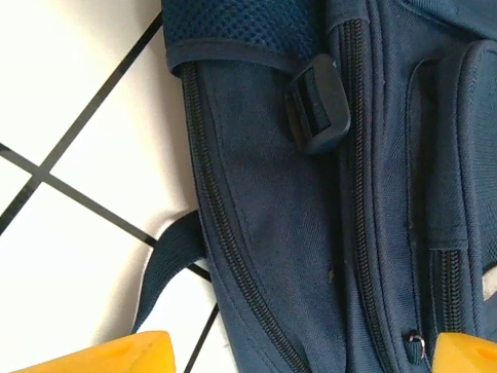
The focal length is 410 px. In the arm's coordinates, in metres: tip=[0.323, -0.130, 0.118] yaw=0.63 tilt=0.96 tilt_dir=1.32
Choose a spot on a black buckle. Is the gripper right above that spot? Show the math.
Black buckle: pixel (316, 108)
Spot straight below the gripper: (110, 300)
Offset right in the image ≈ 0.045 m
Offset up in the image ≈ 0.075 m
Image right, in the arm's axes = (cos(yaw), sin(yaw)) = (cos(0.63), sin(0.63)) = (0.808, 0.589)
Image up, in the arm's axes = (-sin(yaw), cos(yaw)) = (-0.589, 0.808)
Move = offset right × image right + offset up × image up = 0.045 × (0.808, 0.589) + 0.075 × (-0.589, 0.808) = (-0.008, 0.087) m
Goal = tip + move = (0.323, -0.130) + (-0.008, 0.087) = (0.315, -0.043) m
Distance to move = √((-0.008)² + 0.087²) = 0.087 m
Lined up (within 0.02 m)? 0.087 ≥ 0.02, so no
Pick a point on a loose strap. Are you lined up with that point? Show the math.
Loose strap: pixel (162, 272)
Spot straight below the gripper: (110, 300)
Offset right in the image ≈ 0.020 m
Offset up in the image ≈ 0.010 m
Image right, in the arm's axes = (cos(yaw), sin(yaw)) = (cos(0.63), sin(0.63)) = (0.808, 0.589)
Image up, in the arm's axes = (-sin(yaw), cos(yaw)) = (-0.589, 0.808)
Move = offset right × image right + offset up × image up = 0.020 × (0.808, 0.589) + 0.010 × (-0.589, 0.808) = (0.010, 0.020) m
Goal = tip + move = (0.323, -0.130) + (0.010, 0.020) = (0.333, -0.110) m
Distance to move = √(0.010² + 0.020²) = 0.022 m
Lined up (within 0.02 m)? 0.022 ≥ 0.02, so no
